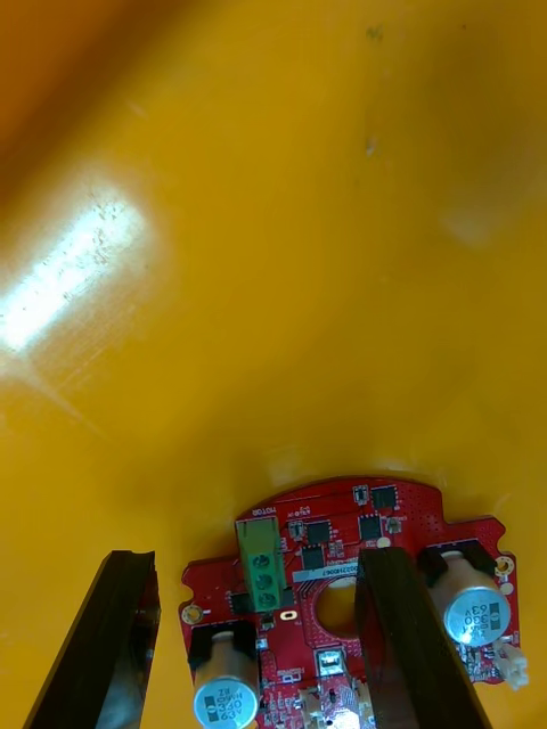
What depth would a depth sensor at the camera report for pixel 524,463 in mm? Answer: 117 mm
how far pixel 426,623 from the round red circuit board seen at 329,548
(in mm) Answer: 39 mm
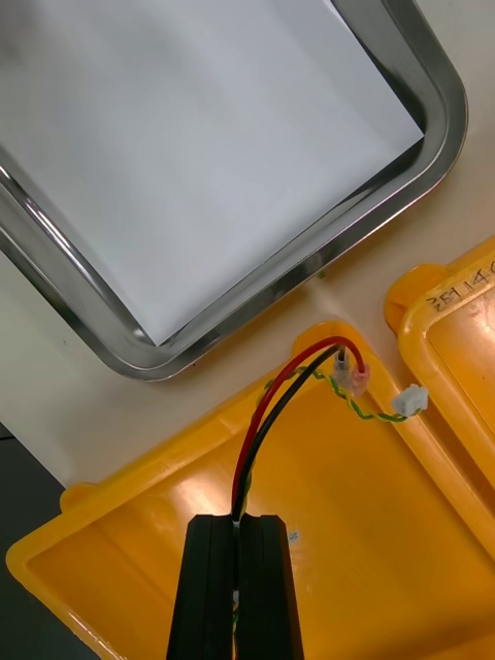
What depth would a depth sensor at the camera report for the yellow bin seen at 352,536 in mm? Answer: 328 mm
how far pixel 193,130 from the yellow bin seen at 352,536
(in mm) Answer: 324 mm
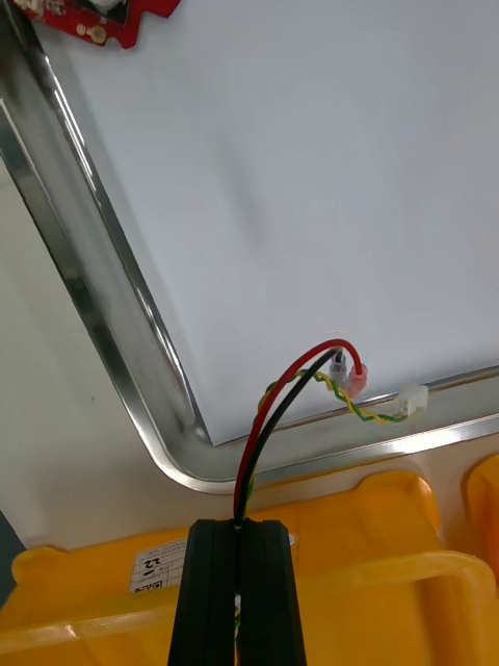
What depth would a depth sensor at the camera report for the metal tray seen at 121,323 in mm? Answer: 198 mm
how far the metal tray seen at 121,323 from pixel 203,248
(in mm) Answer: 54 mm
